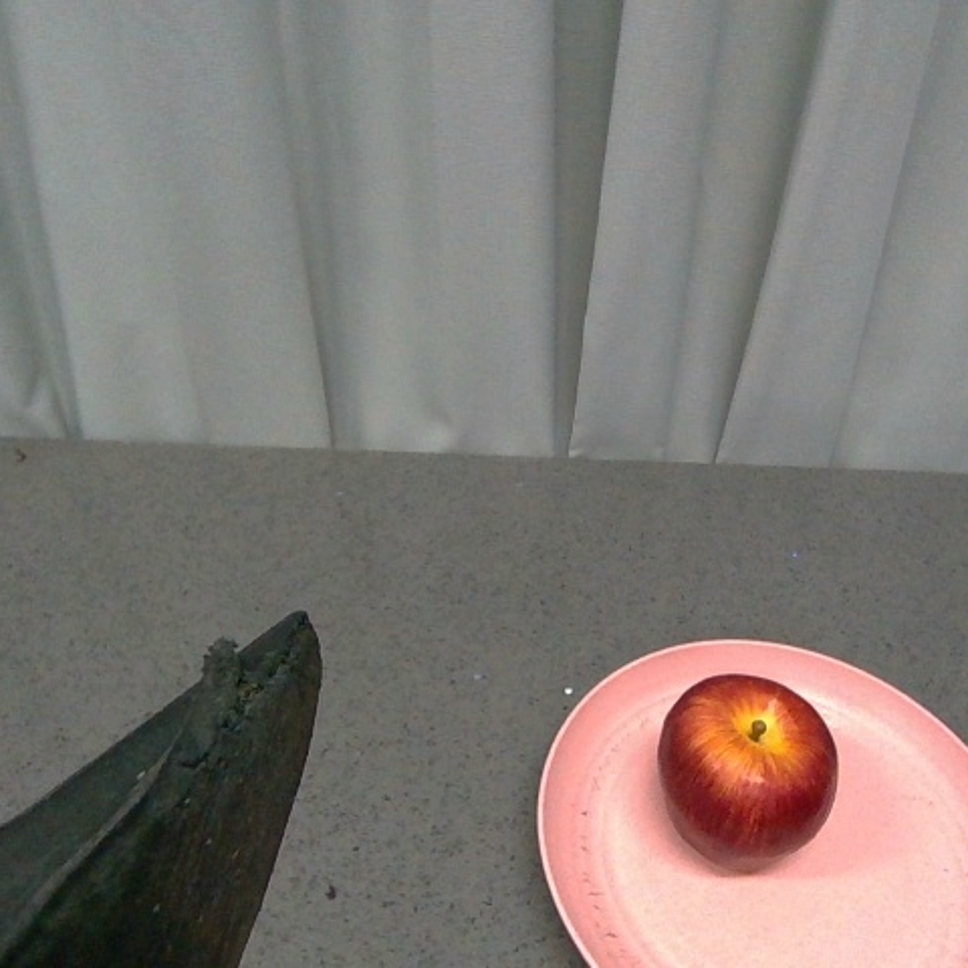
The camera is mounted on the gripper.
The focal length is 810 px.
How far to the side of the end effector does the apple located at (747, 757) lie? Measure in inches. Right 2.5 in
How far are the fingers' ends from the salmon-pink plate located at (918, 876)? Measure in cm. ~34.5 cm
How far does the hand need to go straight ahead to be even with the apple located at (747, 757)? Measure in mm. ~161 mm
